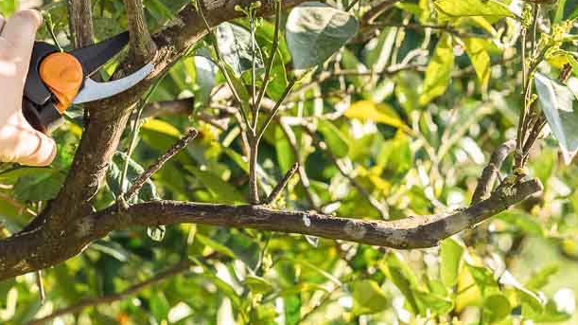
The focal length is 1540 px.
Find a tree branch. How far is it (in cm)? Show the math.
Position in the image: (332, 224)
Edge pixels: (97, 220), (540, 189)
Apparent size = √((540 - 97)² + (220 - 189)²) = 444 px
True size ≈ 34.3 cm
Depth = focal length · true size / apparent size = 1540 · 34.3 / 444 = 119.0 cm
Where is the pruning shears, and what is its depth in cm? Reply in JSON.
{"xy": [38, 100], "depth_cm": 119.4}
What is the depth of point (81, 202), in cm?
128.6
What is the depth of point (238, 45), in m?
1.348
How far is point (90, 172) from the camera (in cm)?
127.4
